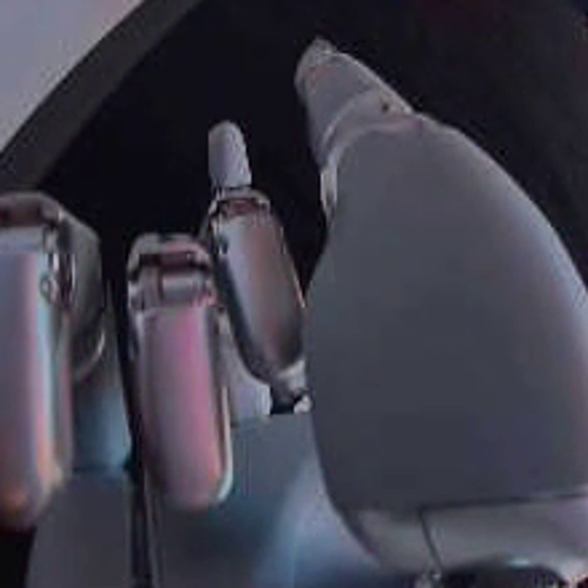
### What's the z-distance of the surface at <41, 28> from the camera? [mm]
160 mm.

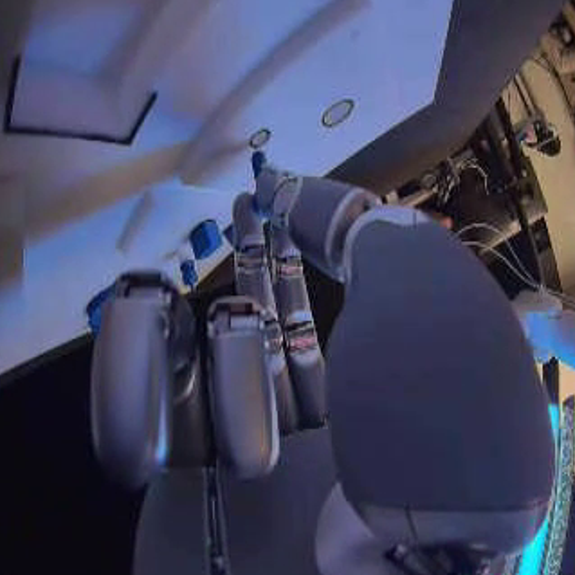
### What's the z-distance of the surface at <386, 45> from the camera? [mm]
96 mm.

